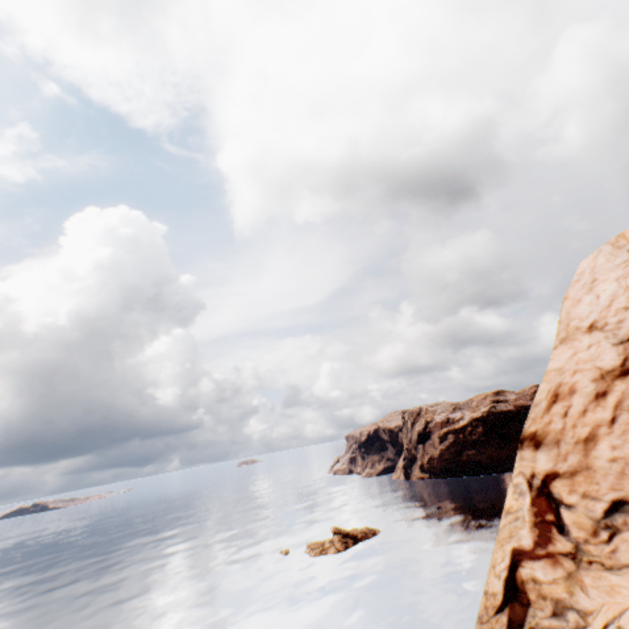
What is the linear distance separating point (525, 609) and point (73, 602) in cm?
5459

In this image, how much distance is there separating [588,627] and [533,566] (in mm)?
4472

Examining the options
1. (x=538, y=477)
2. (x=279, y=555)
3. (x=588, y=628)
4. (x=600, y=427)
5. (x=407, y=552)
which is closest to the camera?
(x=588, y=628)

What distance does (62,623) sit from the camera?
5008 centimetres

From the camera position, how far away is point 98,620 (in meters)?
48.5

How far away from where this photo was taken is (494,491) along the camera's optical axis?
7024 centimetres

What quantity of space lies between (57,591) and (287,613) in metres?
42.6

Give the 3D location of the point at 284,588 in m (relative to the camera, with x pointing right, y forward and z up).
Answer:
(-2.78, 45.91, -27.87)

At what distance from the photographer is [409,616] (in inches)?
1343

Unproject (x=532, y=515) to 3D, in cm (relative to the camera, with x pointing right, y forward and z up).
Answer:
(1712, 3322, -1548)

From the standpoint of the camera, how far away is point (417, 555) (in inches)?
1861

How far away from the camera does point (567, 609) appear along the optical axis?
26.5 metres

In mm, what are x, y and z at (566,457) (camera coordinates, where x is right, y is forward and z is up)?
(21330, 35278, -11864)

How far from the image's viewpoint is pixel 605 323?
36.6 m

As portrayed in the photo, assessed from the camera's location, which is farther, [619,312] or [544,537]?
[619,312]

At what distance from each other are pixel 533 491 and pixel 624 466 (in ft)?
24.2

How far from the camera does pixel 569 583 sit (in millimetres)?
27876

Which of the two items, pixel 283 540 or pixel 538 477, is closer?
pixel 538 477

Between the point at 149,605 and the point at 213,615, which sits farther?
the point at 149,605

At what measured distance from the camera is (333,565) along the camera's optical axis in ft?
165

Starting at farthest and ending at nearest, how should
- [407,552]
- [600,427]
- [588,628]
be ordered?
[407,552] > [600,427] > [588,628]

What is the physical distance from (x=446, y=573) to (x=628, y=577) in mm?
16939

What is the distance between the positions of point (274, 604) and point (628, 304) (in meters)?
42.3
